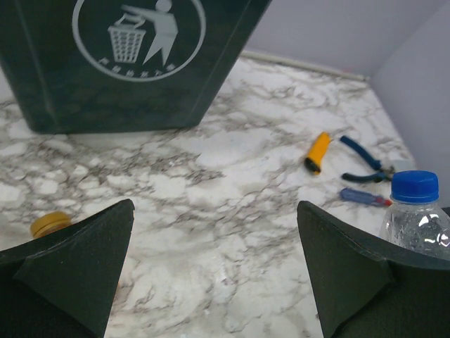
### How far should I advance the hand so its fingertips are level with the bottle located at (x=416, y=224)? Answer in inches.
0.9

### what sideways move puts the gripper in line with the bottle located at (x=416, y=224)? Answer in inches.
right 6.0

